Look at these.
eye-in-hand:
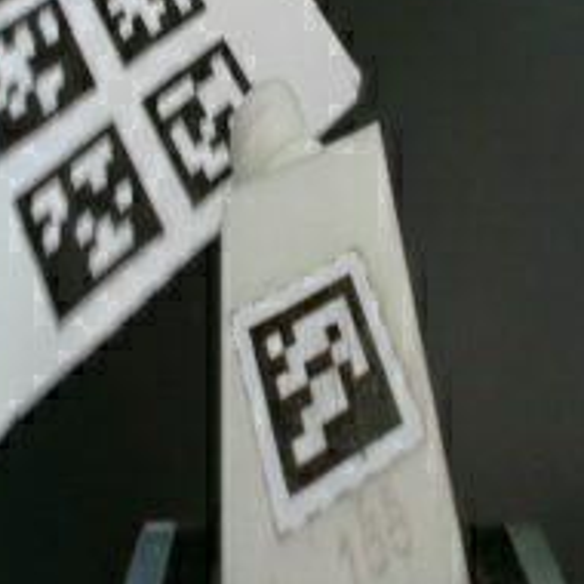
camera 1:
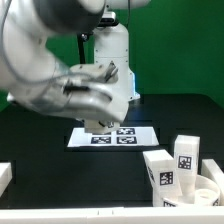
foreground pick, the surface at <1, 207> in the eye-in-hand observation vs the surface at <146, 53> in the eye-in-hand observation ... surface at <1, 207> in the eye-in-hand observation
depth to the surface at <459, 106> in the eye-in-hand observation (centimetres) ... 24.7
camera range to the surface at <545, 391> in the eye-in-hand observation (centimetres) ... 20.0
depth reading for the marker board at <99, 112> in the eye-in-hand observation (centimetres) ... 23.0
